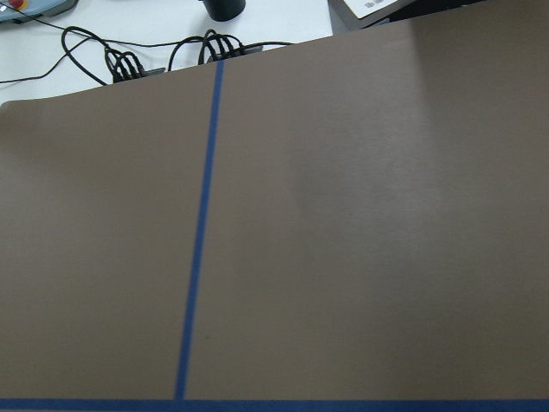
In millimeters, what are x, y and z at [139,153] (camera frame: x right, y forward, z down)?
(-164, 487, -64)

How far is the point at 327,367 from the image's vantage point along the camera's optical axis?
0.33 meters

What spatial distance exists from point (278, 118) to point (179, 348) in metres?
0.26

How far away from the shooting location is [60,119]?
1.815ft

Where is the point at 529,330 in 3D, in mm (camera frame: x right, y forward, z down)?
(195, 305, 95)

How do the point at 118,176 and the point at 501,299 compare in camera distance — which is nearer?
the point at 501,299

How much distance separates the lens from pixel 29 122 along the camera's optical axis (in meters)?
0.57

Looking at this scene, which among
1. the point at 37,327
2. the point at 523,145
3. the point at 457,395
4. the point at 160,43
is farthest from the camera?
the point at 160,43

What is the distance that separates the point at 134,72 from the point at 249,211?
37.4cm

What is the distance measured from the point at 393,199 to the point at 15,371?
41.9 cm

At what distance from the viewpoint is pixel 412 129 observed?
1.315 ft

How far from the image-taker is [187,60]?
0.68 metres

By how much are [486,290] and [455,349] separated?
5.5 centimetres

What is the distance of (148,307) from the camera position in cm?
39.9

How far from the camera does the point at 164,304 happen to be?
1.299ft

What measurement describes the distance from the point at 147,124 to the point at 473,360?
431 mm

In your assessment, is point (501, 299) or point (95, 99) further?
point (95, 99)

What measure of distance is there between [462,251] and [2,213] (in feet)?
1.76

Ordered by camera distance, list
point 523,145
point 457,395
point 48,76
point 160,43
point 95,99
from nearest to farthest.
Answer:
point 457,395
point 523,145
point 95,99
point 160,43
point 48,76

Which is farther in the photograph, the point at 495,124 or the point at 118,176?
the point at 118,176

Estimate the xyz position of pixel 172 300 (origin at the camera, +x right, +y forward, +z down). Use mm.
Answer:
(-100, 395, 93)

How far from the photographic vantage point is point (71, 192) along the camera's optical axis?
49.2 cm

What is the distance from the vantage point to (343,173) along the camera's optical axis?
401mm
